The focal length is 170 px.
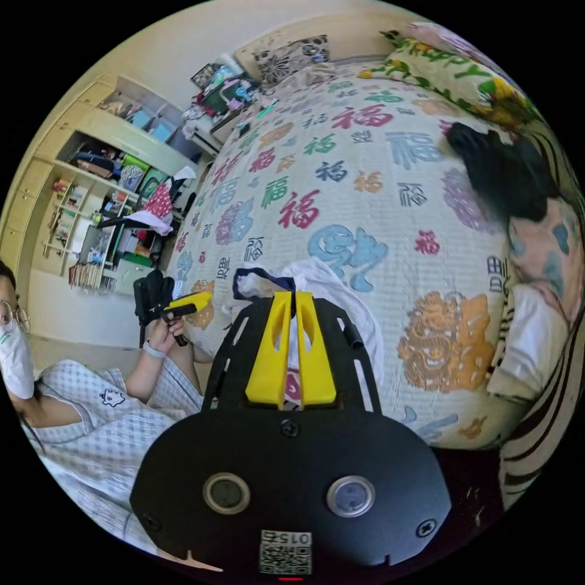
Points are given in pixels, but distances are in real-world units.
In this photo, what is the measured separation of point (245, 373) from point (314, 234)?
0.34m

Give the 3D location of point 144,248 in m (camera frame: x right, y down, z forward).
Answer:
(-2.117, -0.682, 1.851)

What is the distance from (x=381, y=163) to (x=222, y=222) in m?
0.53

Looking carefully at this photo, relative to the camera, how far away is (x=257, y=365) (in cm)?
7.0

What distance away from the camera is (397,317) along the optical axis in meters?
0.25

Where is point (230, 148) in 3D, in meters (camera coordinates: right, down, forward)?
(-0.380, -0.893, 0.767)

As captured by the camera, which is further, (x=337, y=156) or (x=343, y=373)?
(x=337, y=156)

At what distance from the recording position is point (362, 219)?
12.04 inches

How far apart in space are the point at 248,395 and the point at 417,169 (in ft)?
1.55

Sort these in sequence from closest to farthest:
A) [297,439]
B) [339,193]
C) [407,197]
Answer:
[297,439]
[407,197]
[339,193]

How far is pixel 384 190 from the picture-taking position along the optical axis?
0.946ft

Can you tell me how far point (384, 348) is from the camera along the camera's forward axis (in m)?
0.25

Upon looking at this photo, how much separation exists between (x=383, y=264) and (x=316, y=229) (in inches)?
6.28

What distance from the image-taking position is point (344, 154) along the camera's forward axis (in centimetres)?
34.6

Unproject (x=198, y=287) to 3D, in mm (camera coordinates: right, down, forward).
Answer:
(-341, -32, 565)

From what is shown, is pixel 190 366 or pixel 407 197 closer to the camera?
pixel 407 197

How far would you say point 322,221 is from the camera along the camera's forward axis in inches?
13.66

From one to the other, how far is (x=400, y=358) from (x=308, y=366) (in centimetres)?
24.7

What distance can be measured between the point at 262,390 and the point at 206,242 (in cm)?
66.0

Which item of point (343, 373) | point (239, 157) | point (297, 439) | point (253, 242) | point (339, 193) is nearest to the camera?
point (297, 439)

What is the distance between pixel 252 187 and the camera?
1.675 feet

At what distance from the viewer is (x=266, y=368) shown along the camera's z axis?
6.9 cm
